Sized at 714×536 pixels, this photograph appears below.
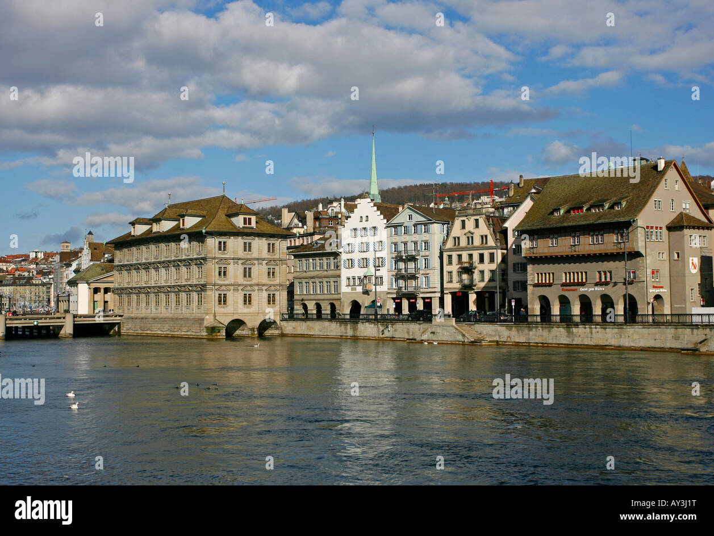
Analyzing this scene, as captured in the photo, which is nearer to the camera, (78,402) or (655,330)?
(78,402)

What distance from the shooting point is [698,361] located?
165 feet

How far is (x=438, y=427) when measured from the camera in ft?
93.7

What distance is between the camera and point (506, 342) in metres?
69.5

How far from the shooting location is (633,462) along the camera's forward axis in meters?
22.7

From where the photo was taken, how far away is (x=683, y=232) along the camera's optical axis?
68.7 meters

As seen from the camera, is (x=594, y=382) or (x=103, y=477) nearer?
(x=103, y=477)

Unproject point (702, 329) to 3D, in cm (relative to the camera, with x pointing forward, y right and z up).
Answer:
(5573, 2453, -436)

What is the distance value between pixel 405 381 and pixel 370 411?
35.2 feet

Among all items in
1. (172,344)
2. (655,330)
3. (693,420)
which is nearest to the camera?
(693,420)

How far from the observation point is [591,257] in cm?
7110

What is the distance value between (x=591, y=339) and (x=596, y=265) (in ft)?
33.8

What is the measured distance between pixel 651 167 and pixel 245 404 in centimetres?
5169

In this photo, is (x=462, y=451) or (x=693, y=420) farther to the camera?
(x=693, y=420)

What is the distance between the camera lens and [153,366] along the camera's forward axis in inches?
2088

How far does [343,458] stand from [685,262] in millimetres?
53839

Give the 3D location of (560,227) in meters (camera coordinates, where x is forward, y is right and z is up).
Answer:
(73.47, 19.05, 3.78)

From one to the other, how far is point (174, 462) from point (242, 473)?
2504 mm

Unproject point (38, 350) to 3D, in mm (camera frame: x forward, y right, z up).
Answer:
(71385, -28985, -7558)

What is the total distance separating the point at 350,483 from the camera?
803 inches

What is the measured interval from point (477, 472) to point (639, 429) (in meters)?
8.85

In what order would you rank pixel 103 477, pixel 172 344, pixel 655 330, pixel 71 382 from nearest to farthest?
pixel 103 477
pixel 71 382
pixel 655 330
pixel 172 344

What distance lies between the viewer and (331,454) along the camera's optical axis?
23.8m
